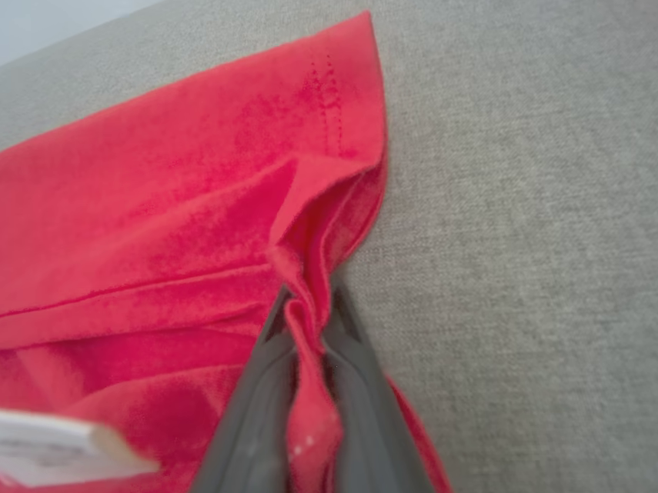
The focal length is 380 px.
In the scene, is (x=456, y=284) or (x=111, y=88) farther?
(x=111, y=88)

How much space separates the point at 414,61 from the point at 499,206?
0.063 metres

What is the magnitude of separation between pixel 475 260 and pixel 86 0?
469 mm

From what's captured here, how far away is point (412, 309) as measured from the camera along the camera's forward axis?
8.1 cm

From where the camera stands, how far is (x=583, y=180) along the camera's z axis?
87mm

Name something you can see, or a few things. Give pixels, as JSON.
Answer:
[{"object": "red cloth", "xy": [65, 292]}, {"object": "white label", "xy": [25, 448]}]

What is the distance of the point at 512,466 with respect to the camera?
0.066 meters

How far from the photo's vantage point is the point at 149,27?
0.655 feet

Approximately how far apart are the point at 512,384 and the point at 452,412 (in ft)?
0.041

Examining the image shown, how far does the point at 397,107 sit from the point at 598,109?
0.171ft

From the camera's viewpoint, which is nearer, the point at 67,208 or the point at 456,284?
the point at 456,284

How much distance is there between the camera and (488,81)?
11.0cm

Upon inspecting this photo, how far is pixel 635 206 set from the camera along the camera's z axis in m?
0.082

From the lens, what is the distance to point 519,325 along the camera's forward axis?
76mm

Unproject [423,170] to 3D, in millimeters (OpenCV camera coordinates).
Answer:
(25, -20, 99)

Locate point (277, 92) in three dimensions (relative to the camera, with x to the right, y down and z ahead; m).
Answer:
(-0.016, -0.048, 0.118)

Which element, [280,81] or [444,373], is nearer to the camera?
[444,373]

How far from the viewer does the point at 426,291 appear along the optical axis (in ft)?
0.271
